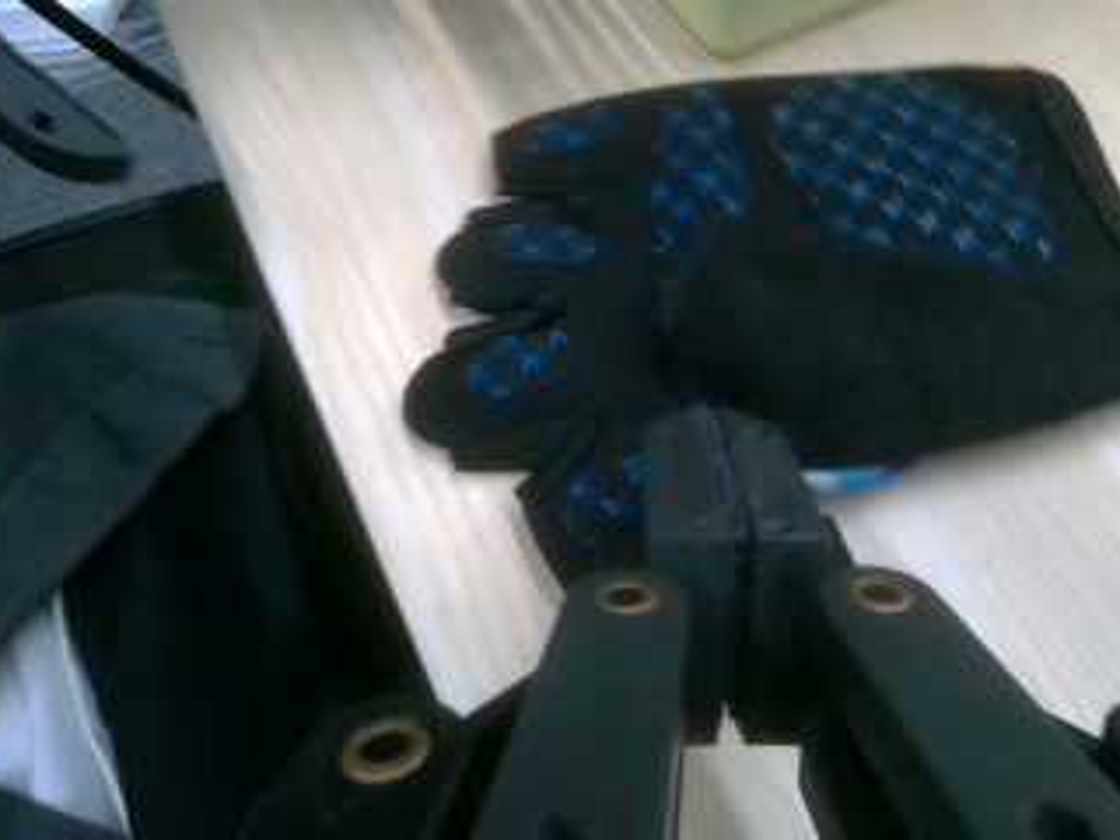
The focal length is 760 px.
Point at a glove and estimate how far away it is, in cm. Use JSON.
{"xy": [845, 253], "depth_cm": 13.1}
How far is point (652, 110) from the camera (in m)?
0.144
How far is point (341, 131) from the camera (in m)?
0.154
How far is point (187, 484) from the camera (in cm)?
21.9
